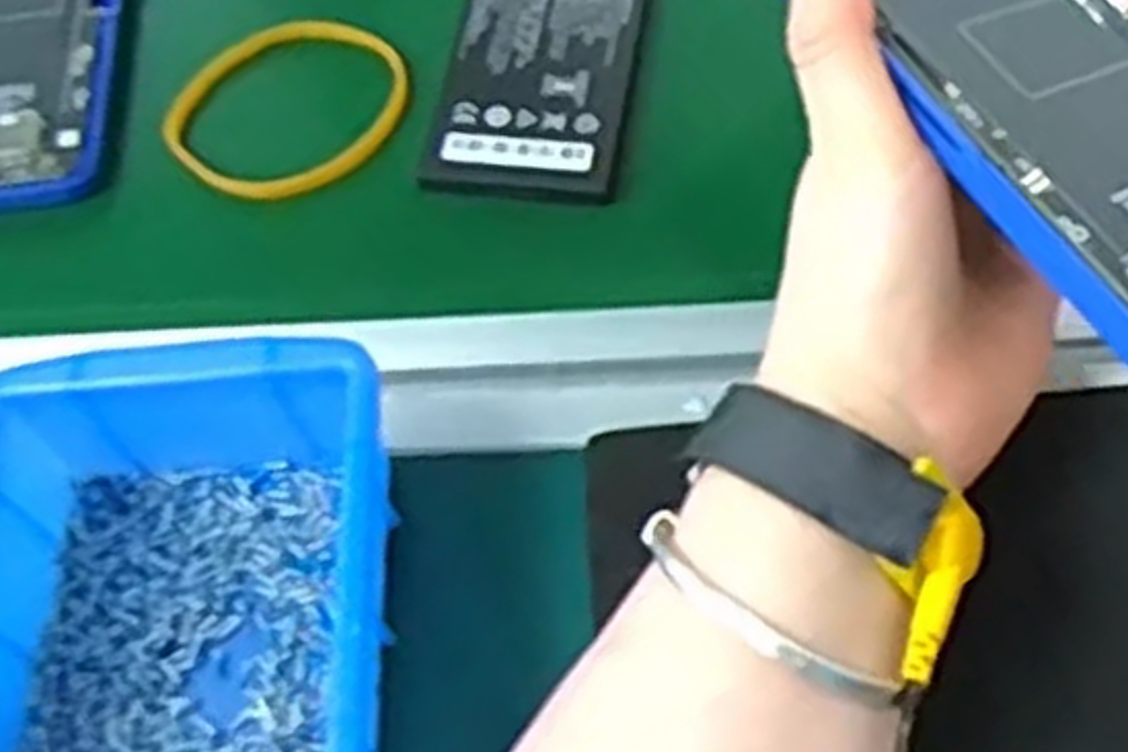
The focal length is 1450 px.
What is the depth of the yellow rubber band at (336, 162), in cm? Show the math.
Opposite edges: (166, 111), (407, 111)
Actual span ≈ 7.7 cm
Apparent span = 407 − 166 = 241 px
Distance from the camera = focal length × actual span ÷ apparent span = 1450 × 7.7 ÷ 241 = 46.3 cm
